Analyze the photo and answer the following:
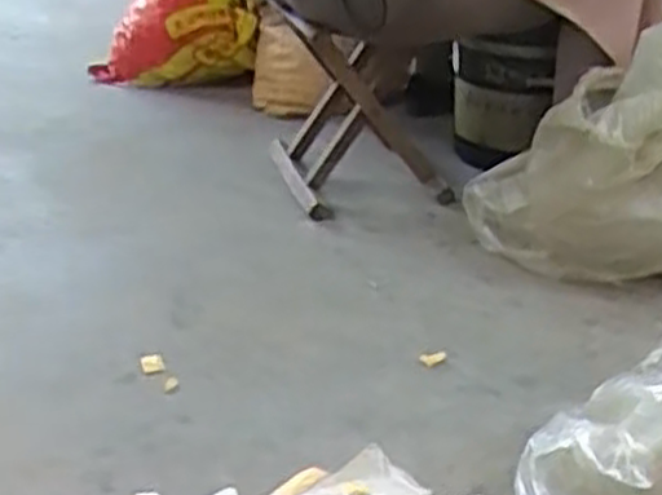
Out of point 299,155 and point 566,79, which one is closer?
point 566,79

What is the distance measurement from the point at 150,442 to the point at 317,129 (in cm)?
97.4

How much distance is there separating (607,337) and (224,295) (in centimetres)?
56.2

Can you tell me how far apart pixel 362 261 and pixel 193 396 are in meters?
0.416

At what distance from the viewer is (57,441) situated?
114.8 cm

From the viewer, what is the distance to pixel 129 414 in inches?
47.23

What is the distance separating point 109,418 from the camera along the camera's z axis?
3.923 feet

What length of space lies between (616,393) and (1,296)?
833 millimetres

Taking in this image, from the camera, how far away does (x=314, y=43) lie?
1.913 meters

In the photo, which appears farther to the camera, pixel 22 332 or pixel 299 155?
pixel 299 155

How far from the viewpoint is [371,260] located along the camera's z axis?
155.8 cm

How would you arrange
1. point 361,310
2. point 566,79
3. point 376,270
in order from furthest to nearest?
point 566,79 > point 376,270 > point 361,310

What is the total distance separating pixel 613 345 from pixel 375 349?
324 mm

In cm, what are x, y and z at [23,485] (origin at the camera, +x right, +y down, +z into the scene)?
(-33.1, 25.6, 110.5)

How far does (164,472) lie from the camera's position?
1.117 metres

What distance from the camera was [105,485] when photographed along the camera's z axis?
110.9 centimetres

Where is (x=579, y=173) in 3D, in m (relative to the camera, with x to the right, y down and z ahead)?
(0.383, -0.113, 1.541)

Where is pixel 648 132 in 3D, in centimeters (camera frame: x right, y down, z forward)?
(47.9, -17.4, 150.9)

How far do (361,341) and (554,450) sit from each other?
338 millimetres

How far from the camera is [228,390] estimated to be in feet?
4.048

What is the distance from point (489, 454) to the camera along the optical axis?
1.146 meters

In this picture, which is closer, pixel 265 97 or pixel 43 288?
pixel 43 288

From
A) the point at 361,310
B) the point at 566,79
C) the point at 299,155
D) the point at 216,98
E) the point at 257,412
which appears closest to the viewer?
the point at 257,412
